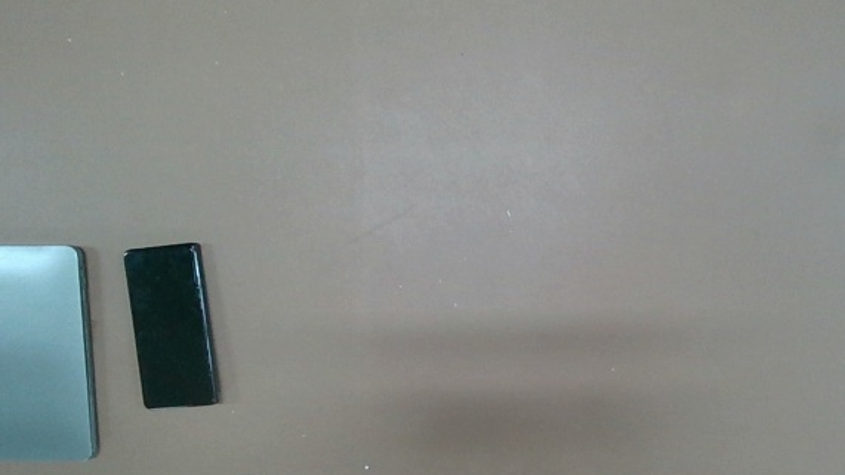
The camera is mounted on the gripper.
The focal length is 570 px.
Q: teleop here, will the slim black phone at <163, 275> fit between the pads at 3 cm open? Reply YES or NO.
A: NO
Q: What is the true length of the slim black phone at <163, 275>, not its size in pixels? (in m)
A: roughly 0.155 m
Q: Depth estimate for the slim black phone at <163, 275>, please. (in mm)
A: roughly 541 mm
